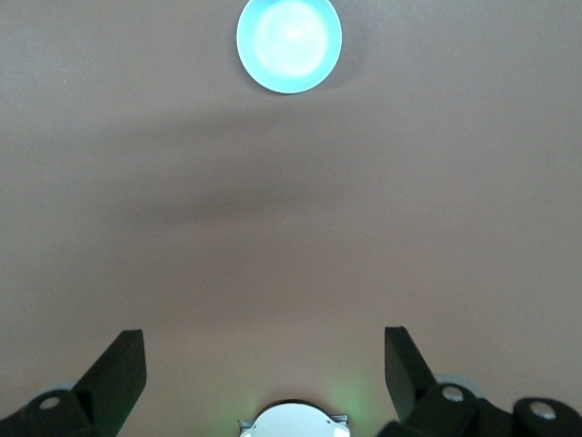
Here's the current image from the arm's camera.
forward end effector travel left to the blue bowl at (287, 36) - 0.356 m
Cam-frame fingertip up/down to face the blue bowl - Up
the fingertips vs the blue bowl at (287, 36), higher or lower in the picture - Lower
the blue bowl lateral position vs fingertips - Right: 0.009 m
